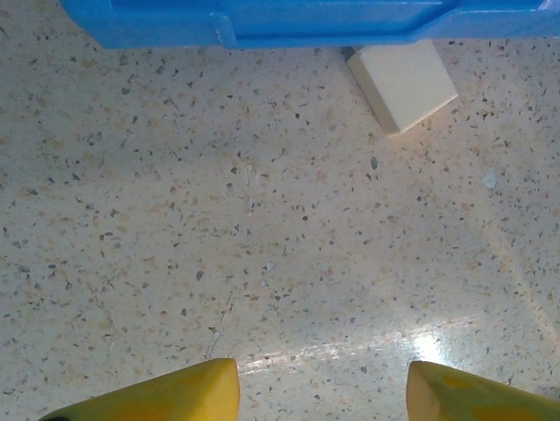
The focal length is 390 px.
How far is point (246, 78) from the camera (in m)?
0.163
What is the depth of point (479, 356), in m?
0.216
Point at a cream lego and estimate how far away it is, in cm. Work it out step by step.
Pixel: (402, 86)
Opposite edges: (366, 97), (440, 56)
Size in the image = √((440 - 366)² + (97 - 56)²) = 85 px
Actual size ≈ 3.5 cm
Distance = focal length · actual size / size in the image = 390 · 3.5 / 85 = 16.1 cm
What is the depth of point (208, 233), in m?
0.172
